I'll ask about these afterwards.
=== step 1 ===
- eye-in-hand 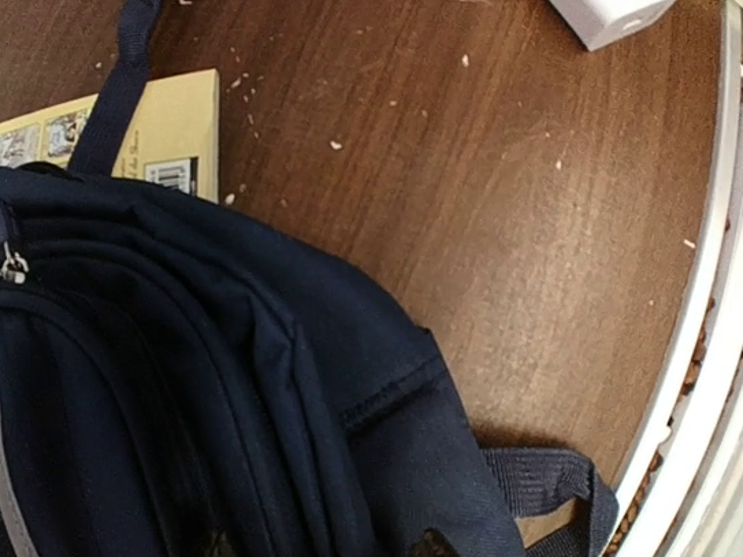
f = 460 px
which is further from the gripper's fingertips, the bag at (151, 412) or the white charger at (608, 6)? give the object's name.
white charger
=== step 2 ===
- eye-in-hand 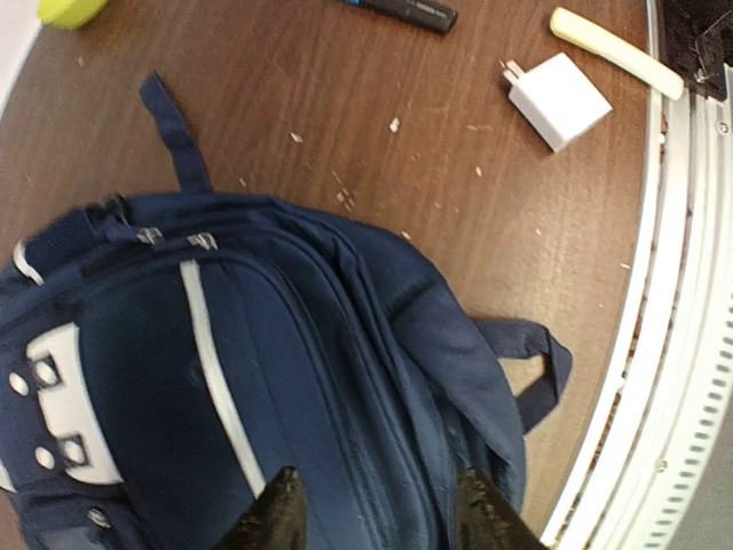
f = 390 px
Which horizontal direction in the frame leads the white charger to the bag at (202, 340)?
left
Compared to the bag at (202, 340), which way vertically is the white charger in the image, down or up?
up
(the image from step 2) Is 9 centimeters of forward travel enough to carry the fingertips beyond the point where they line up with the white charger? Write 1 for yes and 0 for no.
0
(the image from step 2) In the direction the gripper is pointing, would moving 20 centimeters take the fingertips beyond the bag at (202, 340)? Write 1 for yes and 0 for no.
1
